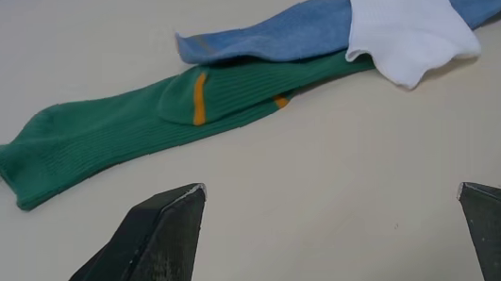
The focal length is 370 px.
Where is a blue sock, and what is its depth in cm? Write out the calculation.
Location: (313, 27)
Edge pixels: (183, 60), (350, 18)
Size in the image = √((350 − 183)² + (60 − 18)²) = 172 px
Real size ≈ 13.7 cm
Depth = focal length × real size ÷ size in the image = 370 × 13.7 ÷ 172 = 29.5 cm
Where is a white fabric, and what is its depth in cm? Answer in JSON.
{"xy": [408, 26], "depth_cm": 28.4}
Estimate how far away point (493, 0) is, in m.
0.308
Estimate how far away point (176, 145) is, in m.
0.254
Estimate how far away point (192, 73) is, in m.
0.256
